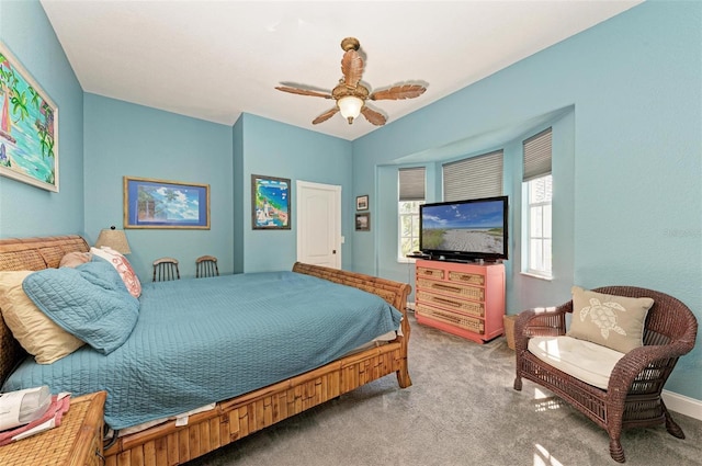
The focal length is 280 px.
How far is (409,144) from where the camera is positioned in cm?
391

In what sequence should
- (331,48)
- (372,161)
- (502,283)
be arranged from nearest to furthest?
1. (331,48)
2. (502,283)
3. (372,161)

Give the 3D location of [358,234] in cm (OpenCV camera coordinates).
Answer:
(12, 2, 484)

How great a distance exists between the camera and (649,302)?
1.82 meters

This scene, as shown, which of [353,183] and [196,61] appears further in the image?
[353,183]

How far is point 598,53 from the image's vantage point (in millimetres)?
2223

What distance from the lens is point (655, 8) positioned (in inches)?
76.7

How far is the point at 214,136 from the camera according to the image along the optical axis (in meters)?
4.06

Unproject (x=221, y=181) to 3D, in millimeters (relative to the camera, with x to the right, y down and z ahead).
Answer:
(-1905, -756, 4094)

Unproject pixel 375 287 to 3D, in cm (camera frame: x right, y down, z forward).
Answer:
(21, 47, 240)

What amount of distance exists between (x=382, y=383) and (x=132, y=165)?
3.83 meters

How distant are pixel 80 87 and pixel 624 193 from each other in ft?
17.3

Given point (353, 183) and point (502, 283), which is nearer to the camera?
point (502, 283)

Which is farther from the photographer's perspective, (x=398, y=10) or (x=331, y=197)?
(x=331, y=197)

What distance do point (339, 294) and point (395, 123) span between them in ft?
9.61

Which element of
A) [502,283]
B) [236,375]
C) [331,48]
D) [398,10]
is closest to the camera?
[236,375]

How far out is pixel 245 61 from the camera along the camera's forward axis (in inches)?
104

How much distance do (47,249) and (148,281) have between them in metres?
2.01

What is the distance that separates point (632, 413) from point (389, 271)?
10.3 ft

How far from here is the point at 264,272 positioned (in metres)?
3.59

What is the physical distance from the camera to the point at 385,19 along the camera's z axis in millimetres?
2125

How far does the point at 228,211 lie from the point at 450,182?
3360 millimetres

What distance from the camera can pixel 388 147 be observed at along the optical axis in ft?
13.9
